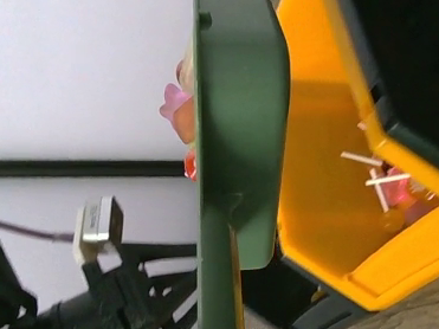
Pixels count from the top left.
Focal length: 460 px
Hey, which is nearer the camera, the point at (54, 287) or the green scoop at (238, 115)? The green scoop at (238, 115)
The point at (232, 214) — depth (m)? About 0.131 m
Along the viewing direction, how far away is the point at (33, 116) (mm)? About 792 mm
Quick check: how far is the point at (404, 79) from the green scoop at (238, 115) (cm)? About 10.3 cm
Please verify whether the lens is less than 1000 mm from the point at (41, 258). Yes
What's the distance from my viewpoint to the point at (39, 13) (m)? About 0.602 m
